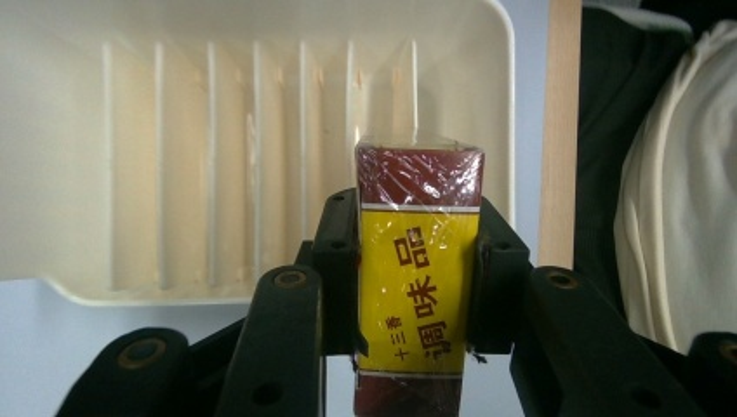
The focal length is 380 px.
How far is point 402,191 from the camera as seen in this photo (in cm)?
7.9

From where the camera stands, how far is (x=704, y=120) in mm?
277

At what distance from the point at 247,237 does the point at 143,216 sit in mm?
54

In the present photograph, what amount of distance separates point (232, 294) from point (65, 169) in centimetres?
10.9

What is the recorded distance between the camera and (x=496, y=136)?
0.173 m

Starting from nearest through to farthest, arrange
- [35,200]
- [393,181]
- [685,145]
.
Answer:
[393,181]
[35,200]
[685,145]

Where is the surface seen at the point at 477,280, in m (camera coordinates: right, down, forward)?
(0.024, 0.016, 0.080)

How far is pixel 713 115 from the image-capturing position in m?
0.275

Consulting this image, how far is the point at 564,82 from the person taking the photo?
268mm

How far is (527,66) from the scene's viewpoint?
0.838 feet

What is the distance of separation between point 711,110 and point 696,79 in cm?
3.4

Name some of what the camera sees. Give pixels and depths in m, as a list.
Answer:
- tray (176,157): 0.193 m

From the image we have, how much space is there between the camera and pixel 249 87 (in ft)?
0.703

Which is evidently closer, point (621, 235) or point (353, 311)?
point (353, 311)

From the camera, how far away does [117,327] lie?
244 mm

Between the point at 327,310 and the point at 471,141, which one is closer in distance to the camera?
the point at 327,310

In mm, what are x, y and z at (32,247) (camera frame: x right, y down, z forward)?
(-158, 19, 176)
